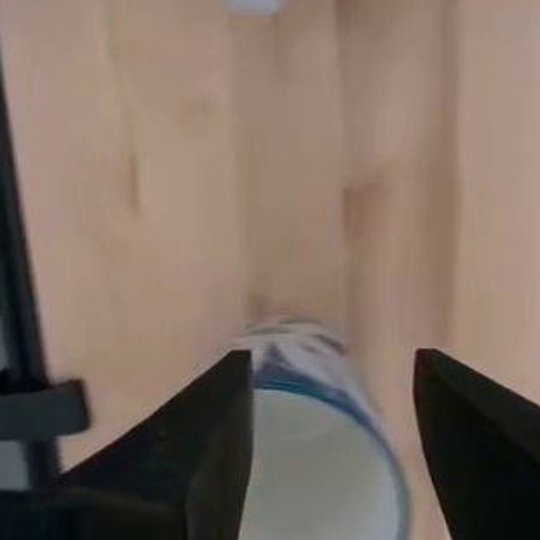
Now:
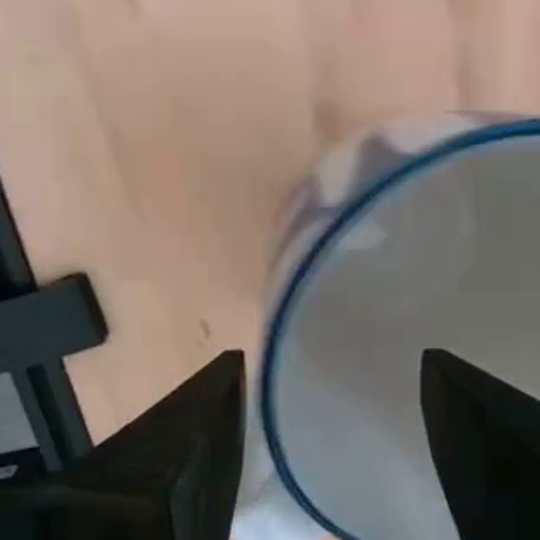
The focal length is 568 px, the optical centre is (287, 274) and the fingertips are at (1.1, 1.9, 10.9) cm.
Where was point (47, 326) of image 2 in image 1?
[51, 414]
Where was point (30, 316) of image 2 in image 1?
[41, 404]
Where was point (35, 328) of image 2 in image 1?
[43, 414]
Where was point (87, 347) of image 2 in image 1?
[75, 432]
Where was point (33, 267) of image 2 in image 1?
[48, 369]
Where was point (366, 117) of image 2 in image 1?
[283, 307]
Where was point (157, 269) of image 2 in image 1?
[130, 386]
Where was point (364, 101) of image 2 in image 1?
[284, 295]
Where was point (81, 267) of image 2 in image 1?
[79, 375]
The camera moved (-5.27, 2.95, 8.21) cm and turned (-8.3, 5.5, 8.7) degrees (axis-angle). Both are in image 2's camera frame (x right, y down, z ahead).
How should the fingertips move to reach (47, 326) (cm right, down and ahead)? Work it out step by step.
Same point in image 1: (51, 414)
Lens distortion: small
With the camera's turn undone = (51, 414) rotated by (8.3, -5.5, -8.7) degrees = (11, 372)
Parallax in y = 372 − 326 = 46 px
Pixels from centre = 372 − 274 = 98 px
Depth = (focal length × move down − pixels from centre × move ahead) ÷ parallax = (568 × 2.95 − 98 × 8.21) ÷ 46 = (1675.6 − 804.58) ÷ 46 = 871.02 ÷ 46 = 18.9 cm
Right of the camera = (x − centre x) × depth ÷ focal length = (47 − 287) × 18.9 ÷ 568 = -8.0 cm
Down from the camera = (y − centre y) × depth ÷ focal length = (326 − 274) × 18.9 ÷ 568 = 1.7 cm
Offset = (right, down, depth) − fingertips = (-8.0, 1.7, 18.9) − (1.1, 1.9, 10.9) = (-9.1, -0.2, 8.0) cm
Between the fingers? no
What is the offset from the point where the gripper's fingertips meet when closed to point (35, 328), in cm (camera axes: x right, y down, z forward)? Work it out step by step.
Same point in image 1: (43, 414)
Lens distortion: small
With the camera's turn undone = (43, 414) rotated by (8.3, -5.5, -8.7) degrees = (3, 373)
Parallax in y = 373 − 328 = 45 px
Pixels from centre = 373 − 274 = 99 px
Depth = (focal length × move down − pixels from centre × move ahead) ÷ parallax = (568 × 2.95 − 99 × 8.21) ÷ 45 = (1675.6 − 812.79) ÷ 45 = 862.81 ÷ 45 = 19.2 cm
Right of the camera = (x − centre x) × depth ÷ focal length = (35 − 287) × 19.2 ÷ 568 = -8.5 cm
Down from the camera = (y − centre y) × depth ÷ focal length = (328 − 274) × 19.2 ÷ 568 = 1.8 cm
Offset = (right, down, depth) − fingertips = (-8.5, 1.8, 19.2) − (1.1, 1.9, 10.9) = (-9.6, -0.1, 8.3) cm
Between the fingers? no
